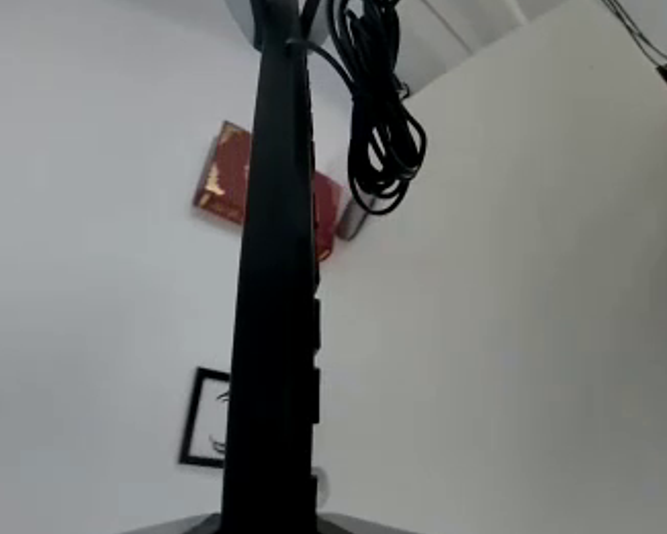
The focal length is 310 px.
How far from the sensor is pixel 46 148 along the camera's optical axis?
36.5 centimetres

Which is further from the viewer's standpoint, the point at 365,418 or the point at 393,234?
the point at 393,234

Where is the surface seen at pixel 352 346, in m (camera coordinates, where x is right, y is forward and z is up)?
(0.033, 0.480, -0.123)

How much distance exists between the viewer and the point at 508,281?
1.135 feet

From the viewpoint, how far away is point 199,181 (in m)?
0.520

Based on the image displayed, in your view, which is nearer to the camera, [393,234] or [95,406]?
[95,406]

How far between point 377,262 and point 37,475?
1.941ft

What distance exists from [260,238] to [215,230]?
1.493 ft

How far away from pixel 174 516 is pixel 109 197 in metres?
0.514

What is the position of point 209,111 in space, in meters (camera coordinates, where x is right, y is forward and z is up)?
(-0.233, 0.601, 0.331)

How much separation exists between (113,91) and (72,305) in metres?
0.415

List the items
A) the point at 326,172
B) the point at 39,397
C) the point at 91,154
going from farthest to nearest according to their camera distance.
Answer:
the point at 326,172 → the point at 91,154 → the point at 39,397

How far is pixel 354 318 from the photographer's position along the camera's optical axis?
503mm

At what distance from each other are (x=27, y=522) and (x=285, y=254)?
1.580 ft

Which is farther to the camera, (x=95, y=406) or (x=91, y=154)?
(x=91, y=154)

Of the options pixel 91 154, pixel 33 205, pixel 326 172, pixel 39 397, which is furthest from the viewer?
pixel 326 172

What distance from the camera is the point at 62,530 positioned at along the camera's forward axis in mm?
201

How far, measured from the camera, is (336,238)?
0.632m

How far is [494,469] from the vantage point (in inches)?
10.28

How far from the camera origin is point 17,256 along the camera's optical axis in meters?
0.294

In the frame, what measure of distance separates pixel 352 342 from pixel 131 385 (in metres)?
0.343

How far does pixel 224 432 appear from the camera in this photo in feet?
1.326

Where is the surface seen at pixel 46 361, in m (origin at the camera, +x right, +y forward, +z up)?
(-0.369, 0.278, -0.101)
